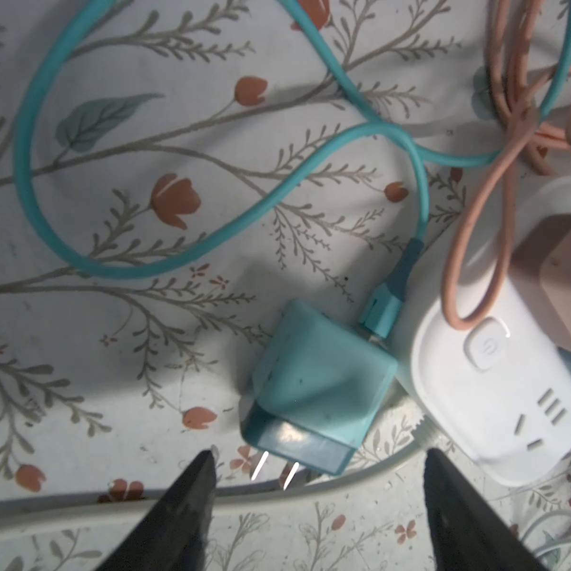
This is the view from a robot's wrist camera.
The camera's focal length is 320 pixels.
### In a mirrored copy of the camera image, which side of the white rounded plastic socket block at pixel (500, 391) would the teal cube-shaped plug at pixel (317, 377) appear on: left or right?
right

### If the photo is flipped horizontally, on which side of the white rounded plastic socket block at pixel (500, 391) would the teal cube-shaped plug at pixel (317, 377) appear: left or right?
right

